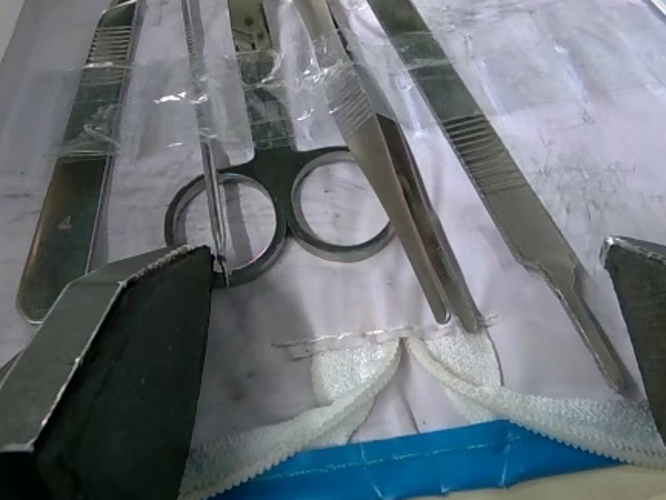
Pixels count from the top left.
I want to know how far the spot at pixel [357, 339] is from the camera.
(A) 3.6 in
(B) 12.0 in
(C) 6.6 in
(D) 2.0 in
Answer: (A) 3.6 in
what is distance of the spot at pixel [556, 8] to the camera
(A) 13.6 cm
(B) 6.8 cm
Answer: (A) 13.6 cm
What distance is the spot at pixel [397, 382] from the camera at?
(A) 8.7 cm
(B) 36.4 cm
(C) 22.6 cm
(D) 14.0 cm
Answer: (A) 8.7 cm
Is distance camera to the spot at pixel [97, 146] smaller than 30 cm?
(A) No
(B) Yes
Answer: (B) Yes
